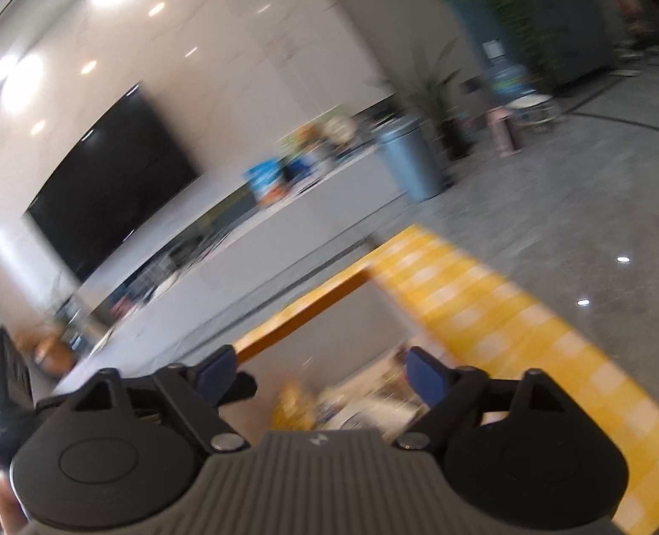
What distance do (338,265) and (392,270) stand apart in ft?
3.20

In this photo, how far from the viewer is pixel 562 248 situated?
0.78 meters

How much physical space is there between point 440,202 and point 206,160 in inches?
49.63

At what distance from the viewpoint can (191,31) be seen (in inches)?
50.77

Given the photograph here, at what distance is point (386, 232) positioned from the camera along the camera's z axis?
1.44m

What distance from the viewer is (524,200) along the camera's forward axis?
1057 mm

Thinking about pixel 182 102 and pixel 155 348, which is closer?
pixel 182 102

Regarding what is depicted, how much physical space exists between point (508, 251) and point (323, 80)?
52.68 inches

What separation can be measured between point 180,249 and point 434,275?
1756mm

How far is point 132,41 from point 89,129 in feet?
1.91

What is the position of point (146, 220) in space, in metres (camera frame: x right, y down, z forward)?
(-1.051, -0.279, 1.604)

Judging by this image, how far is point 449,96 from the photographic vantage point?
67.59 inches

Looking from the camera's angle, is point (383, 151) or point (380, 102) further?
point (380, 102)

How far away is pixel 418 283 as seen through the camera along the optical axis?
16.15 inches

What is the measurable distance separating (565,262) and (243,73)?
1.72 metres

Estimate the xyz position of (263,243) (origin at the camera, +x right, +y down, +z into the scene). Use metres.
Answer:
(-0.344, -0.125, 1.634)

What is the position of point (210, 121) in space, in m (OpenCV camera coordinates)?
(-0.653, -0.812, 1.536)

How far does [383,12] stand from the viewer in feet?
4.72

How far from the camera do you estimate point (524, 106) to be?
1.35 meters

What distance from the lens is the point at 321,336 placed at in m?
0.32

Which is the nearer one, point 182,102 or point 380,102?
point 182,102
